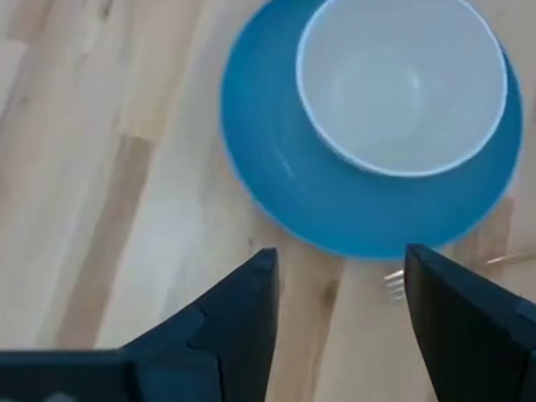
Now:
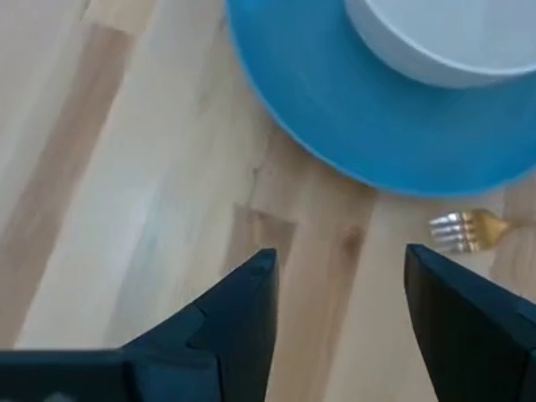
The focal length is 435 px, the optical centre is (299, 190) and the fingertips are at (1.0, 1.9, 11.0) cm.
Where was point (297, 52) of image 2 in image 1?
[276, 150]
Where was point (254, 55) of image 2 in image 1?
[242, 158]
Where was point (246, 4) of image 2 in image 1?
[235, 114]
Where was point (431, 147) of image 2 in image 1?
[387, 216]
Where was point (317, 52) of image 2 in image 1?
[293, 149]
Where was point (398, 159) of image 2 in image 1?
[361, 229]
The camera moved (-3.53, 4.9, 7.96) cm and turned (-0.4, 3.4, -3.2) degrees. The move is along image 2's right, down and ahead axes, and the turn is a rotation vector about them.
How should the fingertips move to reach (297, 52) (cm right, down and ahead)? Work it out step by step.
In image 1: (276, 150)
Lens distortion: small
Without the rotation = (276, 150) rotated by (0.4, -3.4, 3.2) degrees = (252, 145)
Disparity in y = 145 − 52 = 93 px
Pixels from centre = 145 − 190 = -45 px
Depth = (focal length × move down − pixels from centre × move ahead) ÷ disparity = (435 × 4.9 − (-45) × 7.96) ÷ 93 = (2131.5 − (-358.2)) ÷ 93 = 2489.7 ÷ 93 = 26.8 cm
Right of the camera = (x − centre x) × depth ÷ focal length = (297 − 299) × 26.8 ÷ 435 = -0.1 cm
Down from the camera = (y − centre y) × depth ÷ focal length = (52 − 190) × 26.8 ÷ 435 = -8.5 cm
From the fingertips = (right, down, depth) − fingertips = (-0.1, -8.5, 26.8) − (1.0, 1.9, 11.0) = (-1.1, -10.4, 15.8) cm
Between the fingers? no
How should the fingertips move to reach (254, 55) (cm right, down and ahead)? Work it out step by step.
In image 1: (242, 158)
Lens distortion: small
Without the rotation = (242, 158) rotated by (0.4, -3.4, 3.2) degrees = (217, 151)
Disparity in y = 151 − 55 = 96 px
Pixels from centre = 151 − 190 = -39 px
Depth = (focal length × move down − pixels from centre × move ahead) ÷ disparity = (435 × 4.9 − (-39) × 7.96) ÷ 96 = (2131.5 − (-310.44)) ÷ 96 = 2441.94 ÷ 96 = 25.4 cm
Right of the camera = (x − centre x) × depth ÷ focal length = (254 − 299) × 25.4 ÷ 435 = -2.6 cm
Down from the camera = (y − centre y) × depth ÷ focal length = (55 − 190) × 25.4 ÷ 435 = -7.9 cm
From the fingertips = (right, down, depth) − fingertips = (-2.6, -7.9, 25.4) − (1.0, 1.9, 11.0) = (-3.6, -9.8, 14.4) cm
Between the fingers? no
